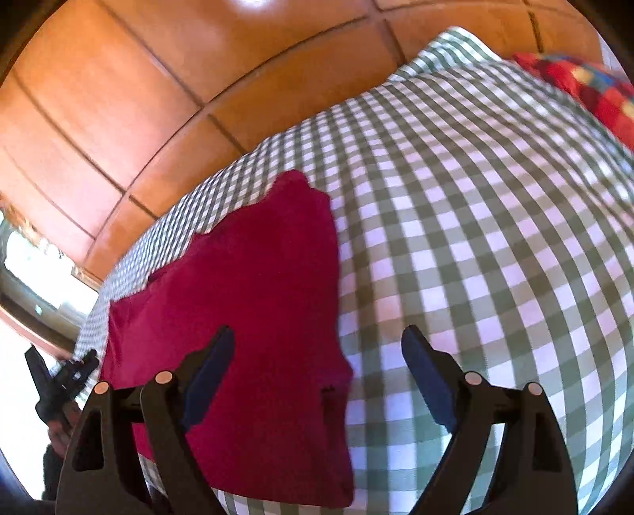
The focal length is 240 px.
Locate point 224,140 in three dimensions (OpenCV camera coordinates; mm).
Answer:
(-200, -281, 473)

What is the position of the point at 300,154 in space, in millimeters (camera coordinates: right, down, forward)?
(-18, -160, 326)

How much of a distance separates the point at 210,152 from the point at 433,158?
0.488 meters

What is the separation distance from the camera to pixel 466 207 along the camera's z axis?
16.4 cm

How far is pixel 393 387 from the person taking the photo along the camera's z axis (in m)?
0.127

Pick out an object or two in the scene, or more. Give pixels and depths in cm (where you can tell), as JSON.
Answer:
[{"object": "red patterned fabric", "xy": [587, 91]}, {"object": "bright window", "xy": [36, 277]}, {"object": "bed", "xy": [495, 222], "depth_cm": 14.4}, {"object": "cloth", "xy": [254, 301]}]

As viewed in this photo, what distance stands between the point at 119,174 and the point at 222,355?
0.725 meters

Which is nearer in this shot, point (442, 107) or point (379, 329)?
point (379, 329)

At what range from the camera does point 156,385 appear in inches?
2.45

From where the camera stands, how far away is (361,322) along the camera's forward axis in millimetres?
161

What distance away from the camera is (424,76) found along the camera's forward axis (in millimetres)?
292

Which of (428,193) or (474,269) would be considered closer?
(474,269)

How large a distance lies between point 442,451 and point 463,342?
0.217 feet

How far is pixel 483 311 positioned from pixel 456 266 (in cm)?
3.7

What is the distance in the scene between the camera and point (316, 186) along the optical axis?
27.0 cm

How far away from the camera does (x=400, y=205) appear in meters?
0.198

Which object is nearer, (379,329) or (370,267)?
(379,329)

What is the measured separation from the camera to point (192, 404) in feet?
0.215
